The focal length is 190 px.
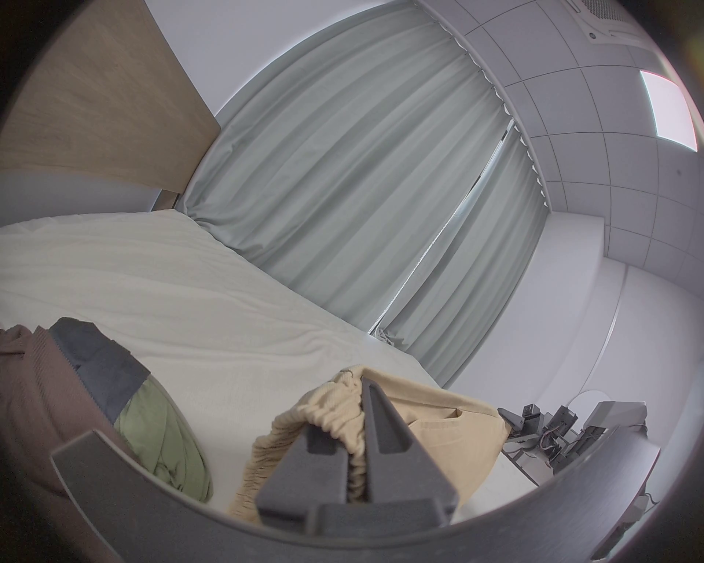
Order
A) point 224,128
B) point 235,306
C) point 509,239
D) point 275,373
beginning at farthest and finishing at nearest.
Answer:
point 509,239
point 224,128
point 235,306
point 275,373

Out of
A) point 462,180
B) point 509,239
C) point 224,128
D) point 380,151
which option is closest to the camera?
point 224,128

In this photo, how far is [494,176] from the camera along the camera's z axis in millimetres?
1293

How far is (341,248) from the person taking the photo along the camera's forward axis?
3.599 feet

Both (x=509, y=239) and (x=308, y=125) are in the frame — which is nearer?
(x=308, y=125)

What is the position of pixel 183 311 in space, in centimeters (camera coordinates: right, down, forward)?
(-36.3, 6.4, 32.2)

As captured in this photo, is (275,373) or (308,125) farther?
(308,125)

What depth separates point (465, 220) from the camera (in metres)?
1.292

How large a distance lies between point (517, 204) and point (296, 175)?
6.740 ft

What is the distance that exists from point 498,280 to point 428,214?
112.9 centimetres

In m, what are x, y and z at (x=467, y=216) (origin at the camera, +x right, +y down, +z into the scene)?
(0.900, -0.506, 1.300)

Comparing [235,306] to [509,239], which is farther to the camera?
[509,239]

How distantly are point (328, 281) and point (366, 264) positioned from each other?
0.256m

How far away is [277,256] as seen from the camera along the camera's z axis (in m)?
1.011

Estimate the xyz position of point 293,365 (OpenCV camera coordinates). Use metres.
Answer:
(-0.152, 0.218, 0.454)

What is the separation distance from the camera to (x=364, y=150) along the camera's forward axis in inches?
38.01

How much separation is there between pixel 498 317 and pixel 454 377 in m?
0.837

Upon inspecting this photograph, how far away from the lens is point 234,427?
0.210 m

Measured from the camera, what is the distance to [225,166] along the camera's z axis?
76.3 cm

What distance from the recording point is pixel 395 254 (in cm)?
121.7

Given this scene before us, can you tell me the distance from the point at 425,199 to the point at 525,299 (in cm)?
172.2

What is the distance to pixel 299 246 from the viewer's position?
1024 millimetres

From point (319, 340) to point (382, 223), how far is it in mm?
781
